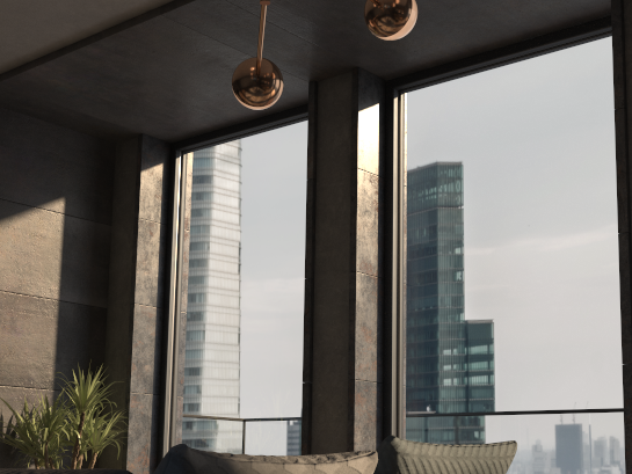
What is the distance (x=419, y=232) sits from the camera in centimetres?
583

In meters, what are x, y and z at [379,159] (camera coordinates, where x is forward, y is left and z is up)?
(6.00, -0.37, 0.45)

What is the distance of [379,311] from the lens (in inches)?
229

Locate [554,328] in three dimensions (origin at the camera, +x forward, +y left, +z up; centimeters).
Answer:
(516, -121, -46)

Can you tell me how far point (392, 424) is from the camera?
223 inches

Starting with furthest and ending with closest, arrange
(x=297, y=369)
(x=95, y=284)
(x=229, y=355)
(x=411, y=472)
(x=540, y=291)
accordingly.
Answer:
(x=95, y=284) → (x=229, y=355) → (x=297, y=369) → (x=540, y=291) → (x=411, y=472)

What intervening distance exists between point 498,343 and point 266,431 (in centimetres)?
171

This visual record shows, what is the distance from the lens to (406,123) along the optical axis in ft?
19.8

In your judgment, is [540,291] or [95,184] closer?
[540,291]

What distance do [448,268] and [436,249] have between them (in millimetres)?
137

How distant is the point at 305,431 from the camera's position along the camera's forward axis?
225 inches

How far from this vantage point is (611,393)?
4898mm

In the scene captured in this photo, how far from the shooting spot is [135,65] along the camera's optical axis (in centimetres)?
601

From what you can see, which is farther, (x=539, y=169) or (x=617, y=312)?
(x=539, y=169)

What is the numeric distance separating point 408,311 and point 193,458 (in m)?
4.27

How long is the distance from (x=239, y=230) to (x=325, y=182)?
101cm

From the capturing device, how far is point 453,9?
206 inches

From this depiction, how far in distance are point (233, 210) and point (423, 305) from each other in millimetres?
1729

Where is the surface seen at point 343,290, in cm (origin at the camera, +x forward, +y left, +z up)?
(576, -16, -30)

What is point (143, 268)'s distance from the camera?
701 centimetres

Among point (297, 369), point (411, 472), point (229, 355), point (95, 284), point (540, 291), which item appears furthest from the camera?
point (95, 284)

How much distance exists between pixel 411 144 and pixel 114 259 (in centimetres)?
241
